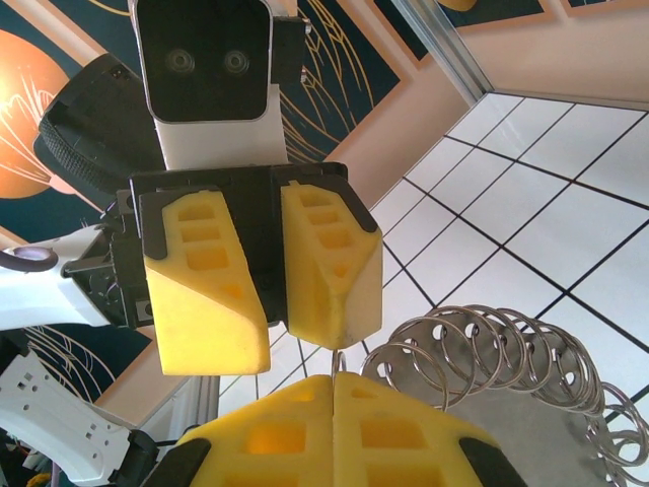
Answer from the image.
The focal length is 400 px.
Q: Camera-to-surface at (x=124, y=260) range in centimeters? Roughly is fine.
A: About 15 centimetres.
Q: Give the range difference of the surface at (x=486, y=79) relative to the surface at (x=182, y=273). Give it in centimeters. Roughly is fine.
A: Estimated 60 centimetres.
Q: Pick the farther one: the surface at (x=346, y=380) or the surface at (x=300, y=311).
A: The surface at (x=300, y=311) is further away.
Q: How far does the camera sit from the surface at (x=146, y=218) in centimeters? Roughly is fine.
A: I'd estimate 12 centimetres.
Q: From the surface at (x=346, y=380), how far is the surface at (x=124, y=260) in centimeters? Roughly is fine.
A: Roughly 11 centimetres in a straight line.
